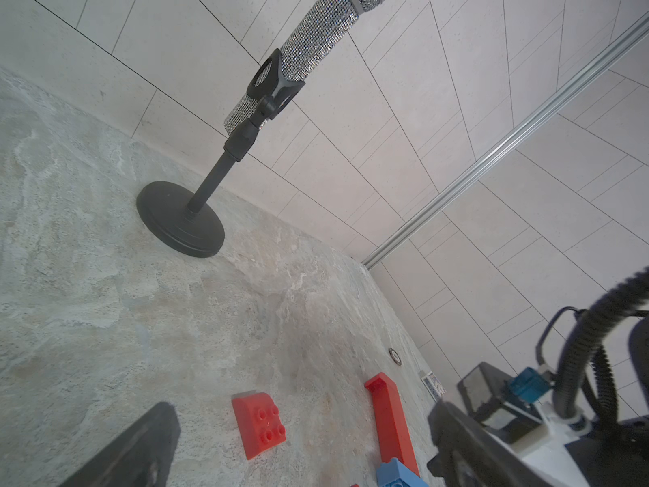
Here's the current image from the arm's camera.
Question: How much distance separates the camera from the spot at pixel (387, 89)?
Answer: Approximately 21.0 inches

Question: How far is the spot at pixel (580, 63) from where the picture was taken?
Answer: Approximately 28.5 inches

Question: For this image, determine the depth of the microphone stand at (180, 219).
Answer: Approximately 12.1 inches

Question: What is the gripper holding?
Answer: Nothing; its fingers are open.

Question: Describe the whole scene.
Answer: A mottled grey surface is set against pale panelled walls with a metal strip running along them. A black stand with a round base holds a silvery, textured cylinder, and red and blue toy-brick-like pieces lie nearer the camera. On the right there is some equipment with a ribbed black hose and a blue part, and two dark gripper fingers show at the bottom.

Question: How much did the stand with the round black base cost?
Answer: The photo can't show its price.

